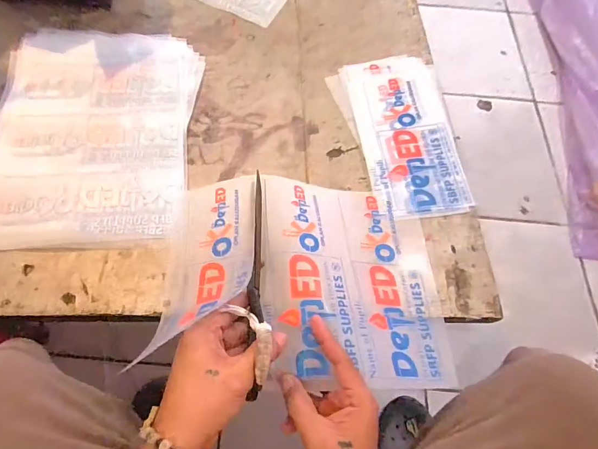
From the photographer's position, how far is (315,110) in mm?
580

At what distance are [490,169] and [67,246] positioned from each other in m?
1.080

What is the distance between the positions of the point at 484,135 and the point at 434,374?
0.918 meters

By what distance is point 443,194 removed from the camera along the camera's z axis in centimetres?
50.3

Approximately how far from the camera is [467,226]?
1.614ft

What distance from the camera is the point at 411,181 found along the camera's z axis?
1.675 ft

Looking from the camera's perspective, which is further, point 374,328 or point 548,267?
point 548,267

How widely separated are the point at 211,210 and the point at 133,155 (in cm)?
15.2

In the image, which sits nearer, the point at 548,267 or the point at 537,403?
the point at 537,403

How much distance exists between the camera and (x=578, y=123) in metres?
1.126

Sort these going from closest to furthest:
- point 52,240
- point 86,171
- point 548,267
point 52,240
point 86,171
point 548,267

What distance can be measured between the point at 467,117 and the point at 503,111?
9.5 centimetres

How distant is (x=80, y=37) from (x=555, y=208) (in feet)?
3.651

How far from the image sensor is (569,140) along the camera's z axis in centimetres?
110.1

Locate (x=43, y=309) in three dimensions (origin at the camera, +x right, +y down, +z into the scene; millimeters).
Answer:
(-286, 96, 392)

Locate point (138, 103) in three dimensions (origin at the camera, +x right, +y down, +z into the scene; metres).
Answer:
(-0.239, -0.180, 0.534)

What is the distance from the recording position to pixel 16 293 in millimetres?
397

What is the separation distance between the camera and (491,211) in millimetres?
1061

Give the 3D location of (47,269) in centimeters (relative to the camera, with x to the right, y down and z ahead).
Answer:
(-29.4, 5.2, 41.1)

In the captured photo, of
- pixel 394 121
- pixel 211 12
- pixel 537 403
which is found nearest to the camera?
pixel 537 403

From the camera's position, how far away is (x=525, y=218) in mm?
988

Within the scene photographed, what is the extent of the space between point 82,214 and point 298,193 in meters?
0.271

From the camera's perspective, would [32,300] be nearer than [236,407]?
No
